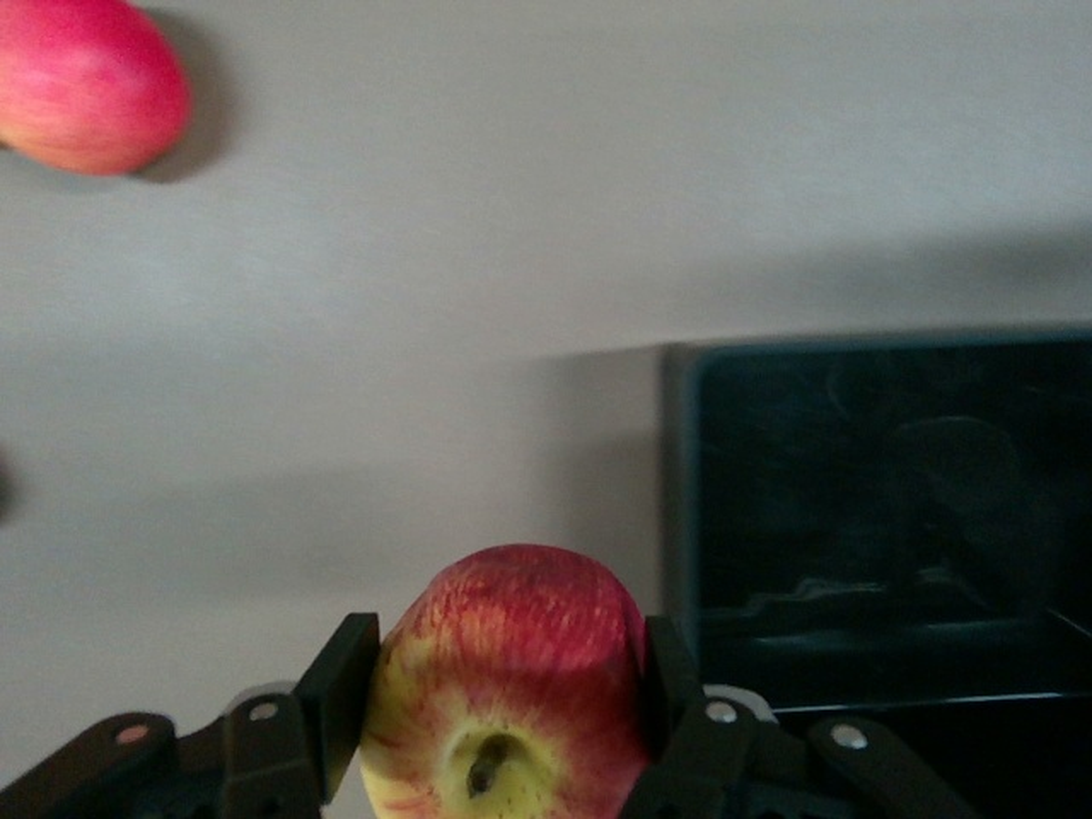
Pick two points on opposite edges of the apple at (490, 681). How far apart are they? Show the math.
Actual size ~ 5.6 cm
Edges: (372, 681), (645, 681)
Size in pixels = 645 - 372 = 273 px
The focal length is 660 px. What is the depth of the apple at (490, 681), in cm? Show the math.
Depth = focal length * actual size / size in pixels = 660 * 5.6 / 273 = 13.5 cm
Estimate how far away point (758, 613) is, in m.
0.375
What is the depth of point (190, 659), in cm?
37.6
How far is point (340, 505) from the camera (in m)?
0.358
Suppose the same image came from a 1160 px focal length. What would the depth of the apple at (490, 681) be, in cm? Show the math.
Depth = focal length * actual size / size in pixels = 1160 * 5.6 / 273 = 23.8 cm
